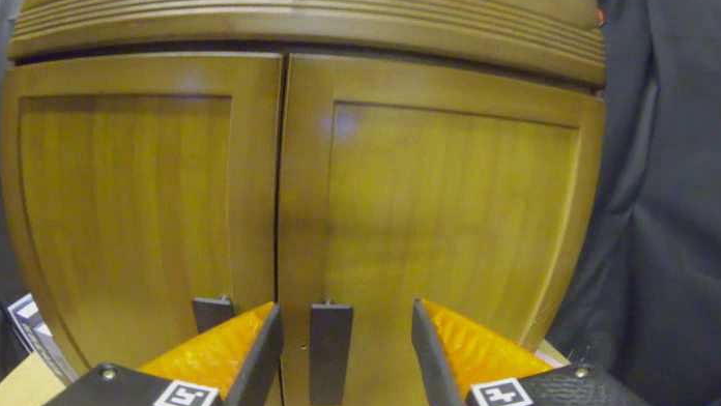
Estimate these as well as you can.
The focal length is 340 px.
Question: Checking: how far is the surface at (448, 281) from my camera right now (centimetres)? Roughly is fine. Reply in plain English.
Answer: I'd say 25 cm.

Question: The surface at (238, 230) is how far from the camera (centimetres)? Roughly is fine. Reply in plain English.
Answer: It's about 21 cm away.

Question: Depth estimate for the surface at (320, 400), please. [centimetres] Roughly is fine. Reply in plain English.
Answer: Close to 26 cm.

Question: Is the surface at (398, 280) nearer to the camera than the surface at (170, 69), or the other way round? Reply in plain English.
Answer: That would be the surface at (170, 69).

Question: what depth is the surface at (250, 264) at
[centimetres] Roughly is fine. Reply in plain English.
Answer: Around 22 cm.

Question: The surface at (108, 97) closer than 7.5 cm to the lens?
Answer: No

